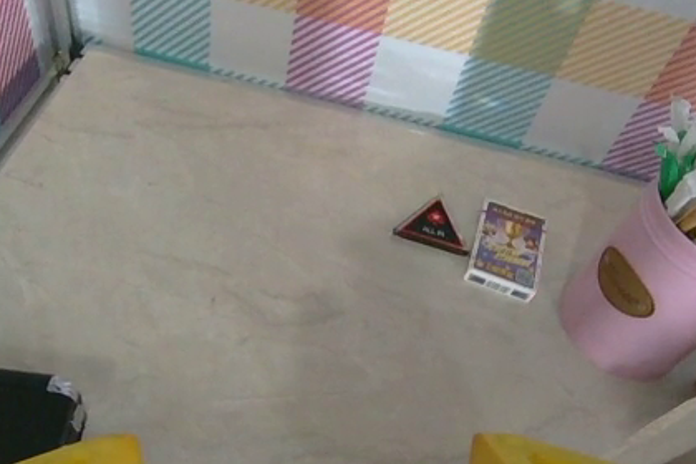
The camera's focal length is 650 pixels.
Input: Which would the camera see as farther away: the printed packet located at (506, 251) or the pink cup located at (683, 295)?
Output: The printed packet is more distant.
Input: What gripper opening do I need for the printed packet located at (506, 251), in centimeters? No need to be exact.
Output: That'd be about 6 centimeters.
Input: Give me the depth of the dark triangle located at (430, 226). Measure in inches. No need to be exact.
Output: Depth: 23 inches.
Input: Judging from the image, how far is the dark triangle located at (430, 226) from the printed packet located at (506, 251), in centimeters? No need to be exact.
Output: About 7 centimeters, straight-line.
